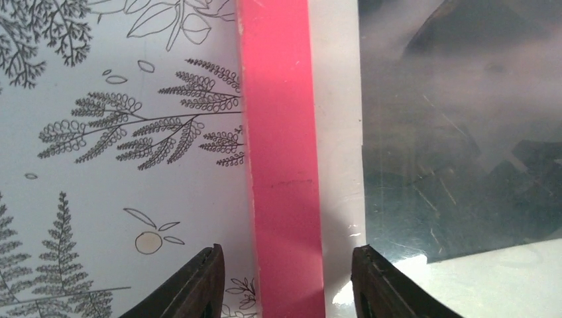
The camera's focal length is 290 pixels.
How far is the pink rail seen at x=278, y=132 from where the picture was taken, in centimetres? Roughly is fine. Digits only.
9
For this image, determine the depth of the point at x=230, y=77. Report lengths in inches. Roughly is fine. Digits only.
4
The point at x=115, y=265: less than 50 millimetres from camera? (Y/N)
N
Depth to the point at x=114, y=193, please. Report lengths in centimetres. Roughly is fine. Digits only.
9
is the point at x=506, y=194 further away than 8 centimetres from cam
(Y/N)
Y
